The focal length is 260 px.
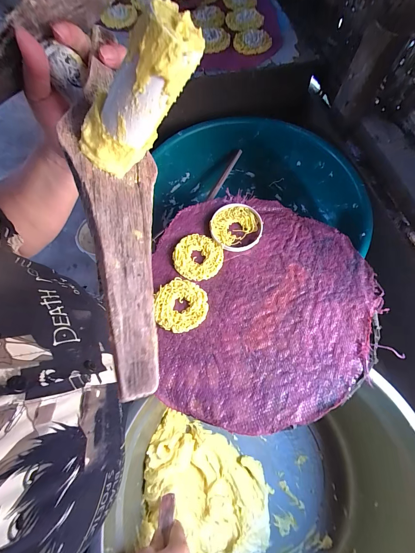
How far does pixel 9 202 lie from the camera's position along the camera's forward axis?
319 mm

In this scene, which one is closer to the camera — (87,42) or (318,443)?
(87,42)

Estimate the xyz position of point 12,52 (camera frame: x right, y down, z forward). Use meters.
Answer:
(-0.148, -0.171, 0.202)

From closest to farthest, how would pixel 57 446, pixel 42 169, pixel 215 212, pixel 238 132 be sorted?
pixel 57 446 → pixel 42 169 → pixel 215 212 → pixel 238 132

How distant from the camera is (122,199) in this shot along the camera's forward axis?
17.8cm

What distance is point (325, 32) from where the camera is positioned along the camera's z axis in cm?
74.4

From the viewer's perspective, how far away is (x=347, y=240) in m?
0.429

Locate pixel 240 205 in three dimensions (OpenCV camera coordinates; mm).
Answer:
(57, -123, 460)

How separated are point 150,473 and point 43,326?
29.8cm

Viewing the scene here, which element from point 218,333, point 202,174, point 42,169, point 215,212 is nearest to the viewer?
point 42,169

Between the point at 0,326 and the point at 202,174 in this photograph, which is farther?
the point at 202,174

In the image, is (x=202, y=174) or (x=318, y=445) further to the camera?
(x=202, y=174)

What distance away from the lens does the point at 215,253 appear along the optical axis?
0.431 m

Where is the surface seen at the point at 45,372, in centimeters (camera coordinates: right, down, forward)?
(-14.1, 8.4, 23.1)

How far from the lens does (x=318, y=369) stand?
0.348 m

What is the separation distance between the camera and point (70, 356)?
0.258 meters

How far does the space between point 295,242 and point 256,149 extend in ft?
0.947

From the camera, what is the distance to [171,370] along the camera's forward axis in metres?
0.352

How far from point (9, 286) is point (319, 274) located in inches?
15.60

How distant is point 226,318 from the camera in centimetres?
38.9

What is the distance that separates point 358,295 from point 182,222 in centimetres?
29.8

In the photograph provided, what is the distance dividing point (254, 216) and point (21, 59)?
13.44 inches

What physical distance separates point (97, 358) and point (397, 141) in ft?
2.245
